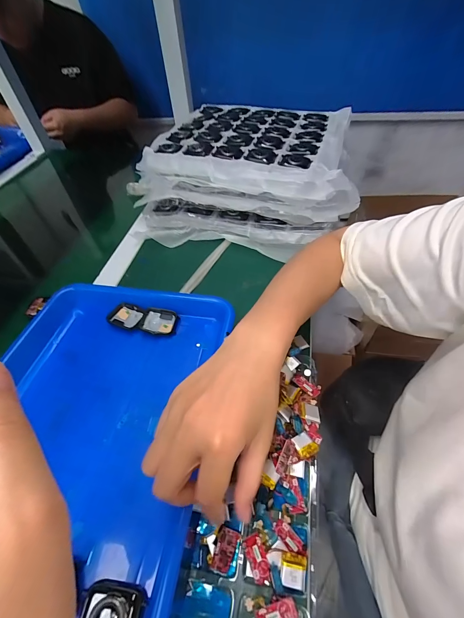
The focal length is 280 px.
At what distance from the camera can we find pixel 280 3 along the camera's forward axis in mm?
336

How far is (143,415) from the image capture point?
11.52 inches

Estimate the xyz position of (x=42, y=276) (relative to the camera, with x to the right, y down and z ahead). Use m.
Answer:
(-1.172, -0.201, 1.745)

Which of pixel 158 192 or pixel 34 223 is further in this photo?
pixel 34 223

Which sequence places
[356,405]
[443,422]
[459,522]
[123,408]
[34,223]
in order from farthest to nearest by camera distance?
[34,223]
[356,405]
[123,408]
[443,422]
[459,522]

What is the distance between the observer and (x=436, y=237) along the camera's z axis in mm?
234

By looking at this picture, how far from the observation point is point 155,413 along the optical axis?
29.4 cm

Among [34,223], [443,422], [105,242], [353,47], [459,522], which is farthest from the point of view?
[34,223]

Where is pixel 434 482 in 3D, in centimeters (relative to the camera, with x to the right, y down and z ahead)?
(15.6, 13.4, 21.7)

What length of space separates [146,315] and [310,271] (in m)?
0.21

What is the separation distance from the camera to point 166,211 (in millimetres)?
496

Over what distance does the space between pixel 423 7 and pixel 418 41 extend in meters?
0.07

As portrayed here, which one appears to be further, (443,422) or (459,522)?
(443,422)

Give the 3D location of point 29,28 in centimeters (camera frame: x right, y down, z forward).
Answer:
(-54.6, -75.6, 76.0)

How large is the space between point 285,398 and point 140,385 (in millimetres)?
156

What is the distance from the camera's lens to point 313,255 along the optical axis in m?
0.34

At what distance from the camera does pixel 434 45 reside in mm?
518

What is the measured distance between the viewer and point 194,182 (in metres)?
0.44

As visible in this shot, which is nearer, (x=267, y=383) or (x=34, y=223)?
(x=267, y=383)

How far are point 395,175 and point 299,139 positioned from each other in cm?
77.4

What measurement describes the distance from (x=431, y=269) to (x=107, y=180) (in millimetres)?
1211

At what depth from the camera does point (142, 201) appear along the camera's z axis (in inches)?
19.52

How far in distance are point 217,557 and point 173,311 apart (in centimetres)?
24.8
